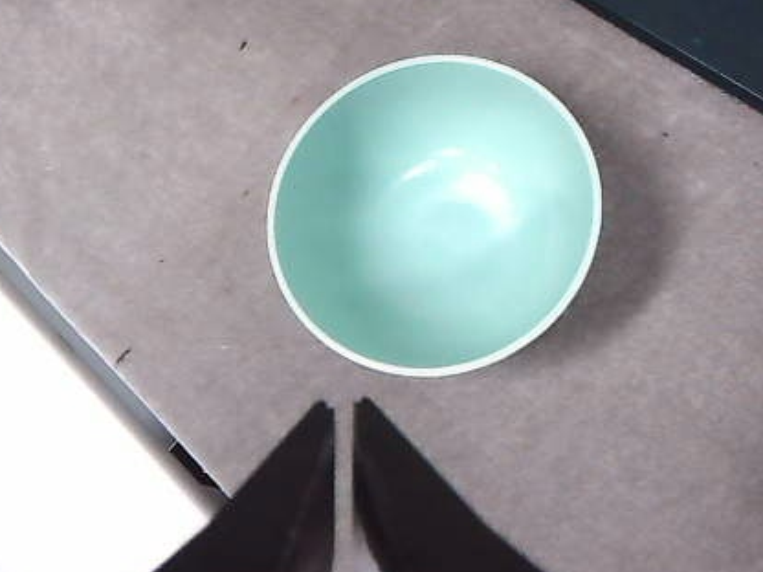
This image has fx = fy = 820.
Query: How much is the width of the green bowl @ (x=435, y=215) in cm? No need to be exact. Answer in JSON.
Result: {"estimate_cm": 12}
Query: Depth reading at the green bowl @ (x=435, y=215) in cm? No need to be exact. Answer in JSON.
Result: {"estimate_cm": 34}
